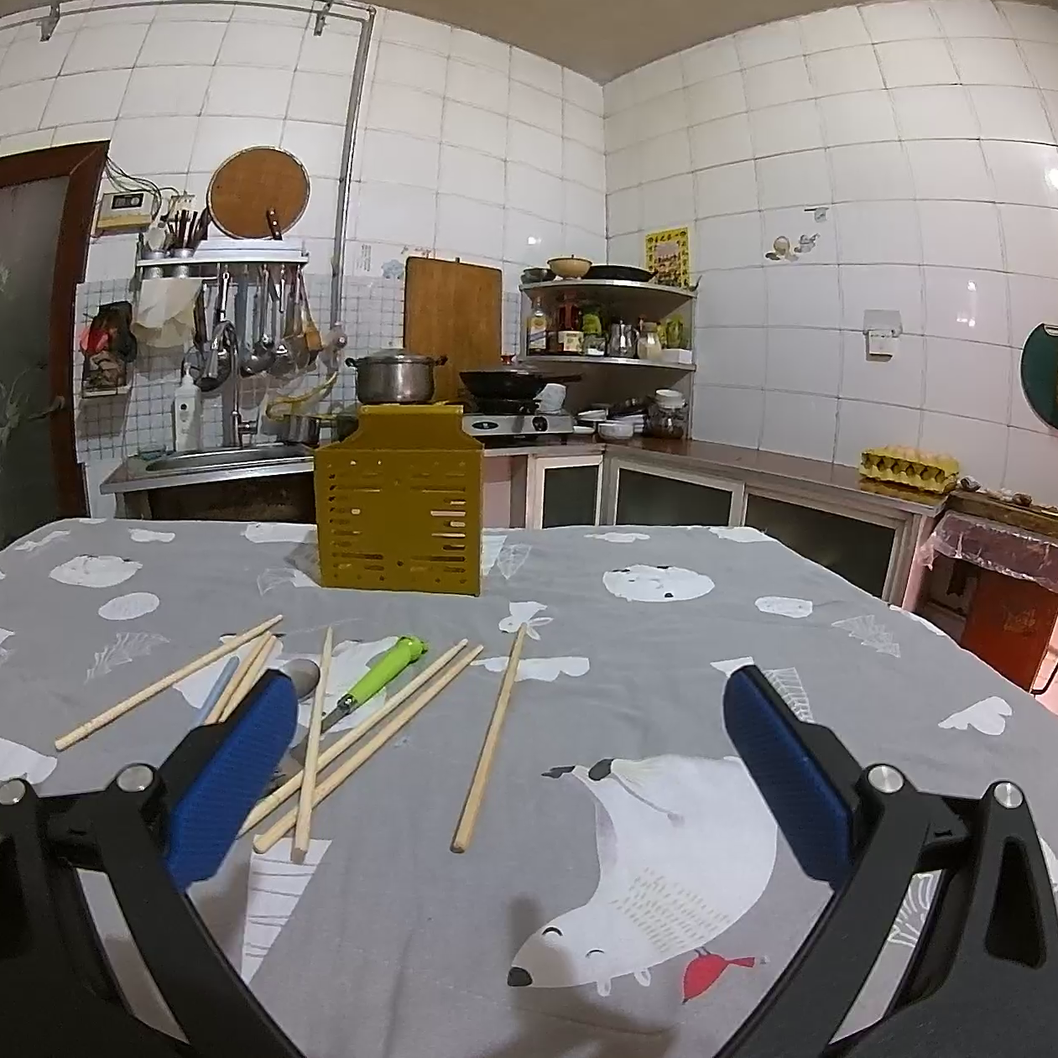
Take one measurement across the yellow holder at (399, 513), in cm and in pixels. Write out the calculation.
Real size ~ 15.3 cm
Edge pixels: (314, 496), (481, 499)
Apparent size = sqrt((481 - 314)**2 + (499 - 496)**2) = 167 px
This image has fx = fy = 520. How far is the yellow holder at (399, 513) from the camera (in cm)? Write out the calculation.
Distance = focal length * real size / apparent size = 520 * 15.3 / 167 = 47.6 cm
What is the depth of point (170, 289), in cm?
121.1
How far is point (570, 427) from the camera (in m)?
1.744
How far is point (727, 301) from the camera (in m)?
1.856
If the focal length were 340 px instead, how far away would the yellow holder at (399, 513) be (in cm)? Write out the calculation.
Distance = focal length * real size / apparent size = 340 * 15.3 / 167 = 31.1 cm
